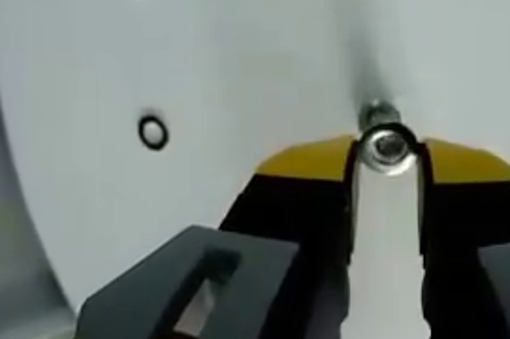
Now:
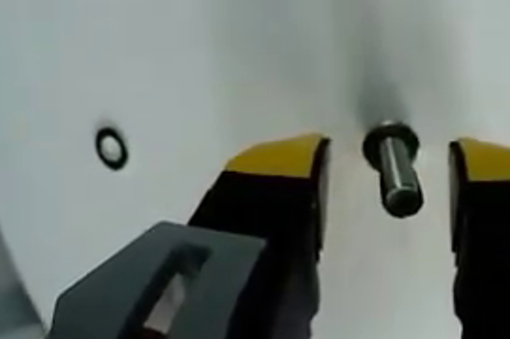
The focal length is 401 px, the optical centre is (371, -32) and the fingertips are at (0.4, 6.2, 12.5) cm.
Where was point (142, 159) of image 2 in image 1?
[181, 139]
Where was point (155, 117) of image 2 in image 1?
[192, 107]
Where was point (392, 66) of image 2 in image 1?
[388, 65]
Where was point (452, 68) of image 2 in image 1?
[434, 69]
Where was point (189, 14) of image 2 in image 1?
[222, 19]
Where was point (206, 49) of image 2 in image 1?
[237, 48]
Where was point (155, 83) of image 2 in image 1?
[193, 76]
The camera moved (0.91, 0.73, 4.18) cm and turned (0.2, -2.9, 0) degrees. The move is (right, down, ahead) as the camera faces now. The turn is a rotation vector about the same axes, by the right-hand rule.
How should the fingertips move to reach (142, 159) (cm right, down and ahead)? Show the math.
Match in image 1: (181, 139)
Lens distortion: too large to triangulate
Depth ≈ 13.1 cm
Right of the camera ≈ -9.4 cm
Down from the camera ≈ 7.8 cm
From the fingertips = (right, down, depth) - fingertips = (-9.4, 7.8, 13.1) - (0.4, 6.2, 12.5) = (-9.8, 1.6, 0.6) cm
Would the fingertips close on that exact spot? no
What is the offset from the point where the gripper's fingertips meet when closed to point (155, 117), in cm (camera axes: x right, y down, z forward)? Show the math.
Match in image 1: (192, 107)
Lens distortion: too large to triangulate
Depth ≈ 13.5 cm
Right of the camera ≈ -8.6 cm
Down from the camera ≈ 5.9 cm
From the fingertips = (right, down, depth) - fingertips = (-8.6, 5.9, 13.5) - (0.4, 6.2, 12.5) = (-9.0, -0.3, 1.0) cm
Would the fingertips close on that exact spot? no
